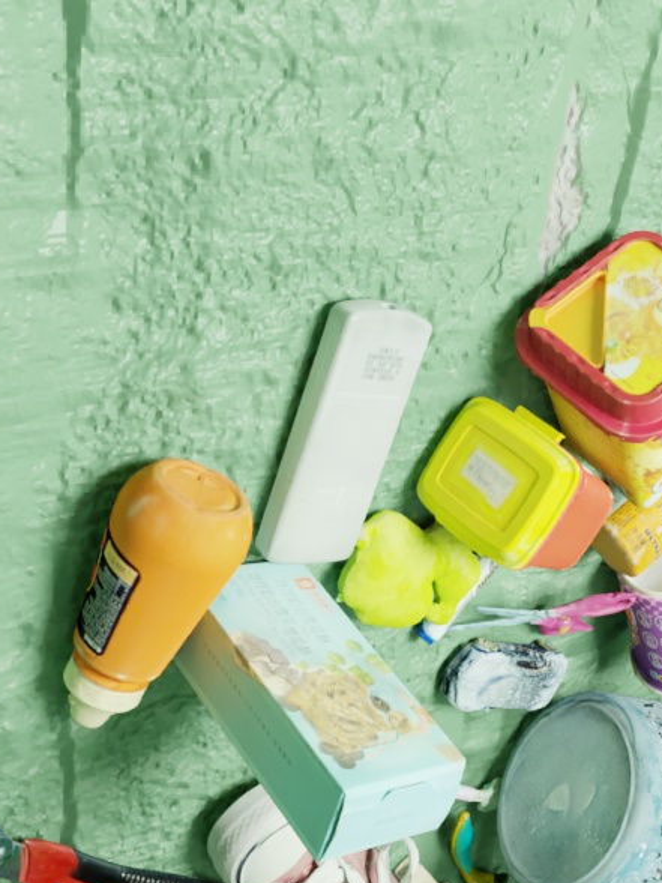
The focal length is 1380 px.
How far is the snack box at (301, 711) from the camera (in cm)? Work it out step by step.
Edges: (233, 573), (436, 829)
Real size parallel to the image plane ~ 16.6 cm
Size in pixels = sqrt((436 - 233)**2 + (829 - 573)**2) = 327 px
Distance = focal length * real size / size in pixels = 1380 * 16.6 / 327 = 70.1 cm
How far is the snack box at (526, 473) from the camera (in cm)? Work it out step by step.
Edges: (439, 440), (592, 542)
Real size parallel to the image plane ~ 10.6 cm
Size in pixels = sqrt((592 - 439)**2 + (542 - 440)**2) = 184 px
Distance = focal length * real size / size in pixels = 1380 * 10.6 / 184 = 79.5 cm
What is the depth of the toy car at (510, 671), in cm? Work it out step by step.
Edges: (438, 672), (564, 680)
Real size parallel to the image plane ~ 8.5 cm
Size in pixels = sqrt((564 - 438)**2 + (680 - 672)**2) = 126 px
Distance = focal length * real size / size in pixels = 1380 * 8.5 / 126 = 93.1 cm
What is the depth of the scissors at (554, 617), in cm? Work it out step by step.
Edges: (447, 629), (629, 608)
Real size parallel to the image plane ~ 11.9 cm
Size in pixels = sqrt((629 - 447)**2 + (629 - 608)**2) = 183 px
Distance = focal length * real size / size in pixels = 1380 * 11.9 / 183 = 89.7 cm
